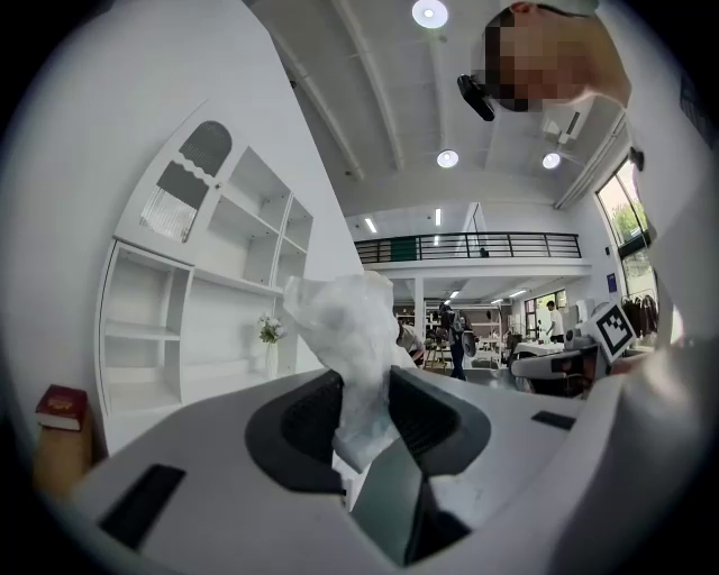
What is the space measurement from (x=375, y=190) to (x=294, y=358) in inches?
225.32

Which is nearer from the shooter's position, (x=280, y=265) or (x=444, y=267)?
(x=280, y=265)

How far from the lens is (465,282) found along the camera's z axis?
458.1 centimetres

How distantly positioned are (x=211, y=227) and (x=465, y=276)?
4.816m

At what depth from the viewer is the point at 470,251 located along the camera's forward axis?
4.211 m

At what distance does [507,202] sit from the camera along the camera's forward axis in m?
3.928

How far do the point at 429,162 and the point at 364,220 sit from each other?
3.048 metres

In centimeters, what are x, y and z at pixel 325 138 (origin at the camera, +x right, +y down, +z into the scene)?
(-104.7, -410.5, 376.9)

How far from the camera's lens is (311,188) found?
154.4 centimetres

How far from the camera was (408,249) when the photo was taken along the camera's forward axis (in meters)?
4.689

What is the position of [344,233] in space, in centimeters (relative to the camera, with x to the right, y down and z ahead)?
(-26.2, -74.8, 231.9)

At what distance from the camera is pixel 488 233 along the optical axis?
4031 millimetres

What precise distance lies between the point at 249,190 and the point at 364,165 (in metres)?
5.360

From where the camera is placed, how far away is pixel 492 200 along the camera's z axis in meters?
4.100

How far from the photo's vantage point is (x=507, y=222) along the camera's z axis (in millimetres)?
3987

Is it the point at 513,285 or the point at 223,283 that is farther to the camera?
the point at 513,285

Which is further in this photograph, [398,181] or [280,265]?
[398,181]
